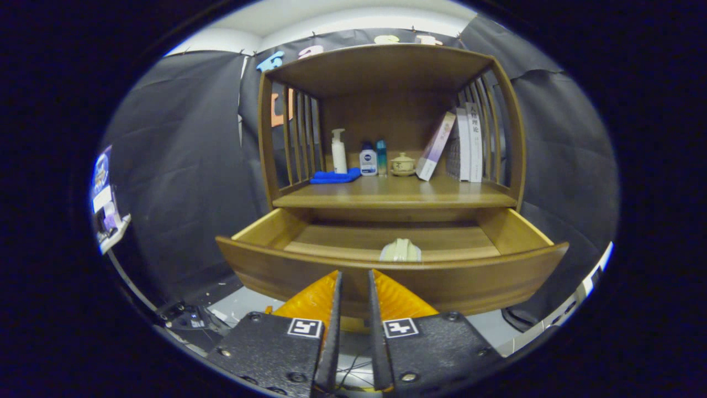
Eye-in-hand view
From where the picture was taken, the spot at pixel x=212, y=147 is about 0.749 m away.
A string stretched from the spot at pixel x=396, y=295 to the spot at pixel x=411, y=101 would measure 0.664 m.
Weighing the spot at pixel x=396, y=295 against the spot at pixel x=502, y=187 for camera distance, the nearer is the spot at pixel x=396, y=295.
Comparing how far the spot at pixel x=438, y=156 and the spot at pixel x=251, y=185 are from the camera, the farther is the spot at pixel x=251, y=185.
In camera coordinates, the spot at pixel x=411, y=101 has a depth of 0.522 m.
